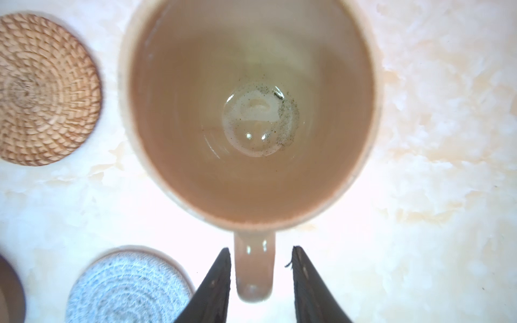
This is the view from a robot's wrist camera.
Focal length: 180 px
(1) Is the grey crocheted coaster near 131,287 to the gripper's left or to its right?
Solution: left
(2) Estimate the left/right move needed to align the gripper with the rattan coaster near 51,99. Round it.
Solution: left 16 cm
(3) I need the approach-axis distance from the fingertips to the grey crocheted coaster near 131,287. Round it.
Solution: ~3 cm
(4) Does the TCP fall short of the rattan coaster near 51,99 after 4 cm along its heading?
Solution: yes
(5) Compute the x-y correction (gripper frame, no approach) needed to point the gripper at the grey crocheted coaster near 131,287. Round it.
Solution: left 11 cm; down 8 cm
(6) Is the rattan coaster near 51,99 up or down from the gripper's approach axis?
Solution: up
